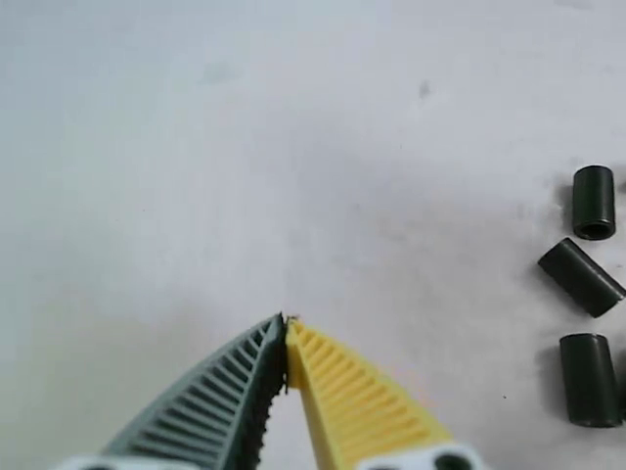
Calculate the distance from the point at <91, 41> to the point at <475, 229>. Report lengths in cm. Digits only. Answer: 38.3
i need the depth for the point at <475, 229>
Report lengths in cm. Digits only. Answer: 25.4
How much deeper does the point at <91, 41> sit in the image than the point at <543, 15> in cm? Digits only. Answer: 7.6
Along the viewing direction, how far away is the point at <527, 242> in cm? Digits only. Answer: 24.5
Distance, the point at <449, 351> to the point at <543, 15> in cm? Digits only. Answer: 27.4
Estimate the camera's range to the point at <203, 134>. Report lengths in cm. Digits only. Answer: 33.1
